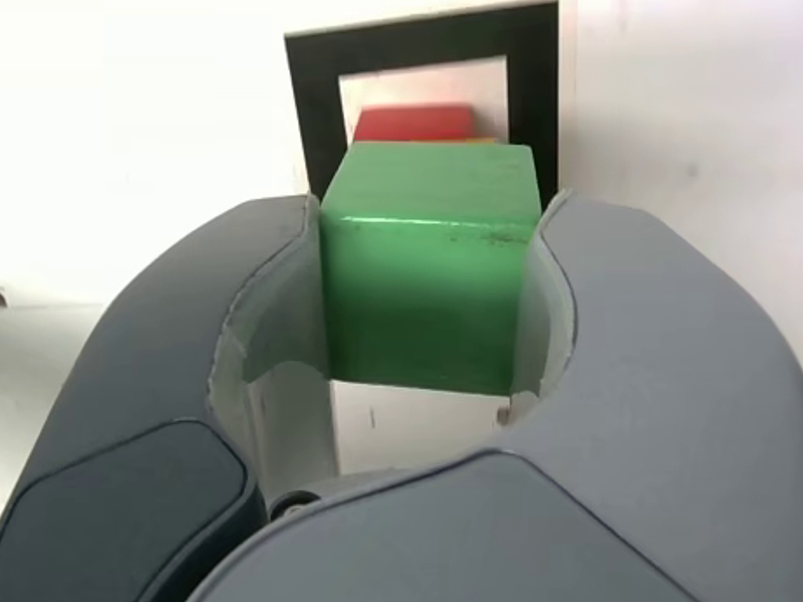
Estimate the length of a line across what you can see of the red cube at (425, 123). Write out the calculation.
Real size ≈ 4.1 cm
Opposite edges: (358, 123), (472, 123)
Size in pixels = 472 − 358 = 114 px
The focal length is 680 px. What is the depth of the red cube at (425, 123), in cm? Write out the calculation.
Distance = focal length × real size ÷ size in pixels = 680 × 4.1 ÷ 114 = 24.5 cm
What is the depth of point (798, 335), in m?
0.277
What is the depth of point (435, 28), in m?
0.242
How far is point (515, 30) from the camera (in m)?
0.238
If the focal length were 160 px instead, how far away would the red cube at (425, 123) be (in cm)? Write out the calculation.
Distance = focal length × real size ÷ size in pixels = 160 × 4.1 ÷ 114 = 5.8 cm
